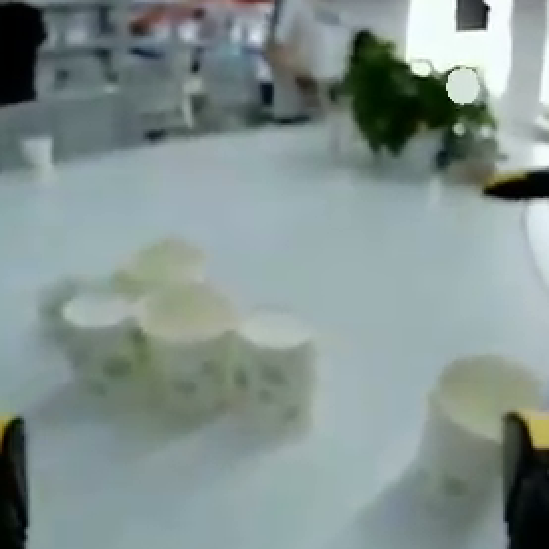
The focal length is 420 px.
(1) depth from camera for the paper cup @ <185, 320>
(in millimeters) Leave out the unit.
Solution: 281
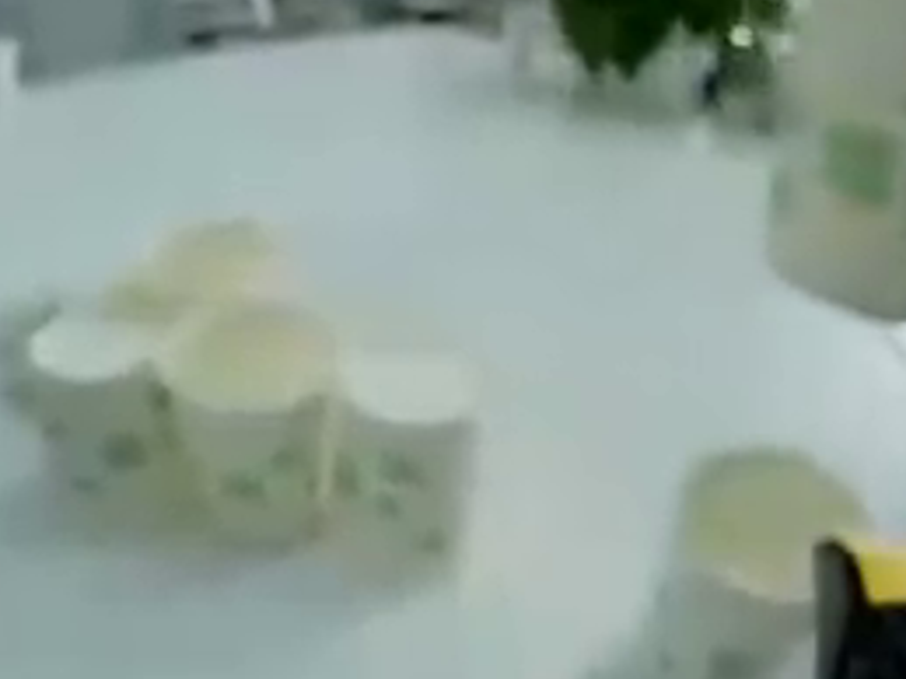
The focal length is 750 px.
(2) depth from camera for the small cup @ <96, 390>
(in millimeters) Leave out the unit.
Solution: 261
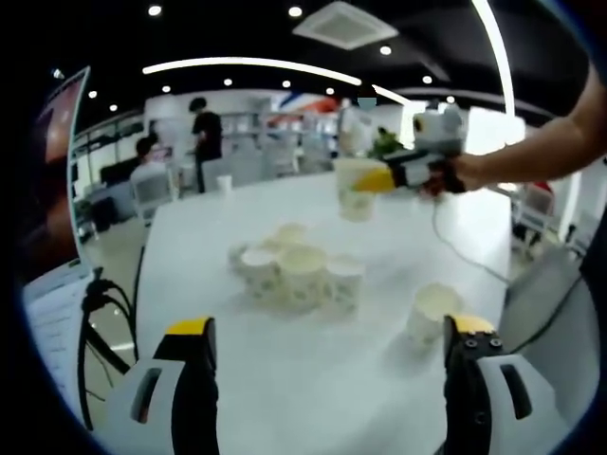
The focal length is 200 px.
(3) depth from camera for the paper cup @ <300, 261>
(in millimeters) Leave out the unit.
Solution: 288
